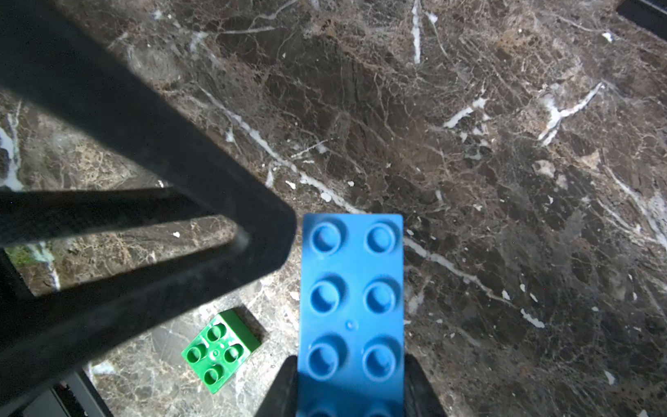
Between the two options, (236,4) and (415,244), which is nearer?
(415,244)

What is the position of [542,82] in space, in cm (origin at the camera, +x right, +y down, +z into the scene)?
(16.7, -9.4, 21.3)

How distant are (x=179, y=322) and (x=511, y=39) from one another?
0.325 metres

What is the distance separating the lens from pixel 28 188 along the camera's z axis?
221 mm

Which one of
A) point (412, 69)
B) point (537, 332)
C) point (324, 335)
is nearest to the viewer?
point (324, 335)

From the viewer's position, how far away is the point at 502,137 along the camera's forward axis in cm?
20.6

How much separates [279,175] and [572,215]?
0.218 metres

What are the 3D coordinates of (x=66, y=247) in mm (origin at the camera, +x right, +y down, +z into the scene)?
(-194, 26, 209)

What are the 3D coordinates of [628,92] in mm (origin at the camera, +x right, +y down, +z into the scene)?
(233, -85, 207)

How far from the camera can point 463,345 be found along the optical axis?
18.2 cm

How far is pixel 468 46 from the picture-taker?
0.728 ft

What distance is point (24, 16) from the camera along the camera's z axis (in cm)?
3.9

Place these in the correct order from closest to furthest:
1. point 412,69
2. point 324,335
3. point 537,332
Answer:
1. point 324,335
2. point 537,332
3. point 412,69

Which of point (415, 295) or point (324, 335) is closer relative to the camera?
point (324, 335)

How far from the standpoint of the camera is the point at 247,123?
220mm

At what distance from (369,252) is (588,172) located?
0.721 feet

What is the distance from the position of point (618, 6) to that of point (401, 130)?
0.213m

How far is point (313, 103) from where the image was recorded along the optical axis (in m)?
0.220

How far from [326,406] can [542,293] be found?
0.184 metres

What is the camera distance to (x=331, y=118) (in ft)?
0.712

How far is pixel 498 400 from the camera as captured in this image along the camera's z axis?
17.5 cm

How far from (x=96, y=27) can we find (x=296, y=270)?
10.13 inches

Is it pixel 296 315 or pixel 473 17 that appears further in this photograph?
pixel 473 17
